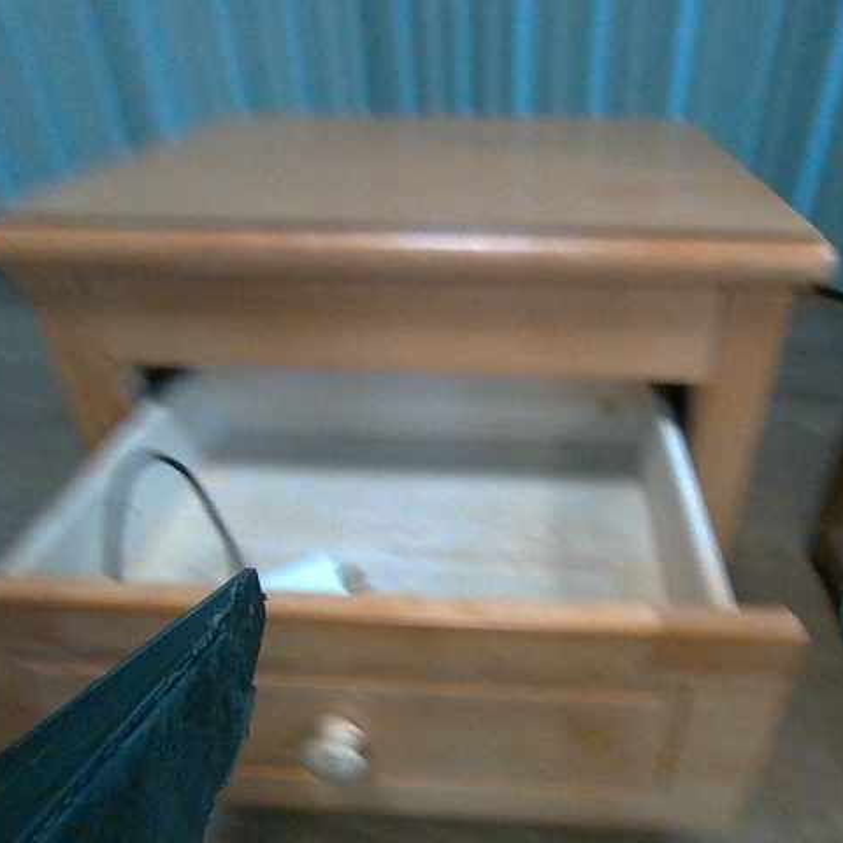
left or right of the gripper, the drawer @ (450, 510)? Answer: left
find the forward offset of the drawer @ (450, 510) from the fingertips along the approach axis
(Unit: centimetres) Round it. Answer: 31 cm
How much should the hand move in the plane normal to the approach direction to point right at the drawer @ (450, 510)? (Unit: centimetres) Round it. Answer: left by 3 cm / down by 22 cm
